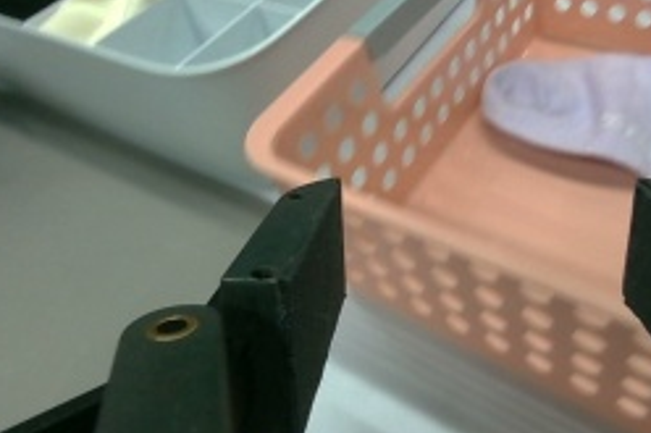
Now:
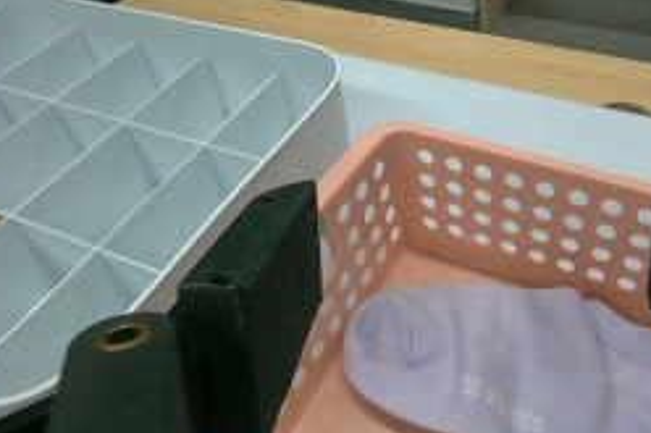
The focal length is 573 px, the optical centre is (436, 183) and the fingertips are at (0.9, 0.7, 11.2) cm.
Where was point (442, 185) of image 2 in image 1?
out of view
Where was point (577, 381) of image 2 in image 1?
out of view
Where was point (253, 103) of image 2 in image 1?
out of view
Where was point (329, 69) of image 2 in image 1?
out of view
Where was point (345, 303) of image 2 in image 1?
[484, 59]
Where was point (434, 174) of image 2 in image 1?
out of view
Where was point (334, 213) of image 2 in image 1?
out of view
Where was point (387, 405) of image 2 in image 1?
[529, 134]
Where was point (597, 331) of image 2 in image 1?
out of view
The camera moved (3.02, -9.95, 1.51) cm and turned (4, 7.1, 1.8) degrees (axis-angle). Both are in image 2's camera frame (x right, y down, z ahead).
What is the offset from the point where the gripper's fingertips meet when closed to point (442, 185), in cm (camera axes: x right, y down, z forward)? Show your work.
Same point in image 1: out of view, so can't triangulate
Depth by eye ≈ 28.5 cm
Right of the camera = (x - centre x) * depth / focal length = (442 - 436) * 28.5 / 573 = 0.3 cm
Down from the camera = (y - centre y) * depth / focal length = (185 - 183) * 28.5 / 573 = 0.1 cm
Offset = (right, down, depth) - fingertips = (0.3, 0.1, 28.5) - (0.9, 0.7, 11.2) = (-0.6, -0.6, 17.3) cm
Between the fingers? no
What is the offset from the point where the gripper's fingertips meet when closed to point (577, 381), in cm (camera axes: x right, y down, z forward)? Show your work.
Same point in image 1: out of view, so can't triangulate
Depth by eye ≈ 25.2 cm
Right of the camera = (x - centre x) * depth / focal length = (577 - 436) * 25.2 / 573 = 6.2 cm
Down from the camera = (y - centre y) * depth / focal length = (381 - 183) * 25.2 / 573 = 8.7 cm
Offset = (right, down, depth) - fingertips = (6.2, 8.7, 25.2) - (0.9, 0.7, 11.2) = (5.3, 8.0, 14.0) cm
Between the fingers? no
